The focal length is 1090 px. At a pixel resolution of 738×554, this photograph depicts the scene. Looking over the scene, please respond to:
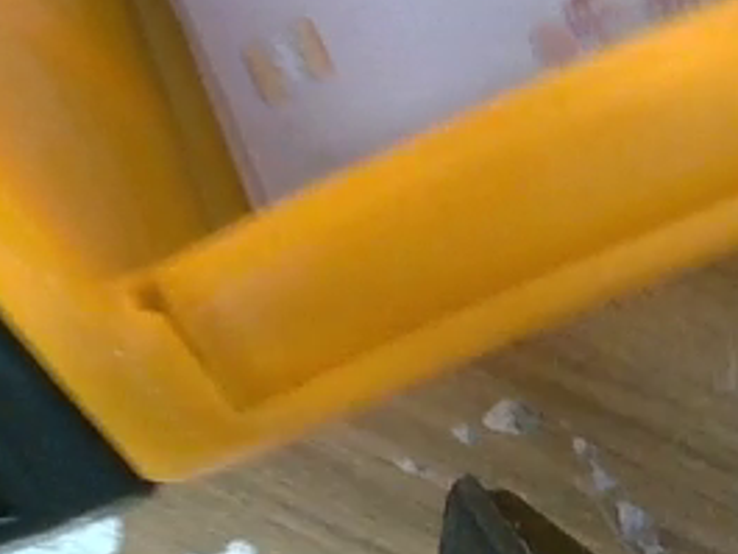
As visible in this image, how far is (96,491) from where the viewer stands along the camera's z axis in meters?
0.132

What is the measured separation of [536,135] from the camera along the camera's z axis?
0.117 meters

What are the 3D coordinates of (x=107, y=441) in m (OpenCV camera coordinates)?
(-0.031, 0.019, 0.128)

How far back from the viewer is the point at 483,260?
122mm

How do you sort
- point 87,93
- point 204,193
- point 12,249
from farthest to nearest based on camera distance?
point 204,193 → point 87,93 → point 12,249

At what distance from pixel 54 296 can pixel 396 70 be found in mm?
63

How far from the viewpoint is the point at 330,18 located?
0.156m

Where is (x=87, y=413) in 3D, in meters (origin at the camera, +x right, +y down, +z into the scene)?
(-0.033, 0.016, 0.124)

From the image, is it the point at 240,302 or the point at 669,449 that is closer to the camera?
the point at 240,302

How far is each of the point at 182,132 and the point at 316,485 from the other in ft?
0.186

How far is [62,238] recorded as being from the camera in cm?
11.2

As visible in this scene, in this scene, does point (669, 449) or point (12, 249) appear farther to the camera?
point (669, 449)

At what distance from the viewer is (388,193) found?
0.118 meters

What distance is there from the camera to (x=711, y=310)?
15.2 cm

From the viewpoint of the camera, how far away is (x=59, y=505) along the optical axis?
0.132 m

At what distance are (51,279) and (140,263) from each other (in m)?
0.019

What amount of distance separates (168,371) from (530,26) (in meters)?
0.068

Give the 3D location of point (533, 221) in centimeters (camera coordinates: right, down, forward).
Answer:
(1.7, -0.6, 12.1)

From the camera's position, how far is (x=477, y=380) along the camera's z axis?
158 mm

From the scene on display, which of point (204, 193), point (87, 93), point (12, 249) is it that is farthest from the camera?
point (204, 193)

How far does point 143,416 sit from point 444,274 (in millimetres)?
37

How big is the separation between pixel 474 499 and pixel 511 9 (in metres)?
0.077

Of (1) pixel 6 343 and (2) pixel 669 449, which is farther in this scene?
(2) pixel 669 449
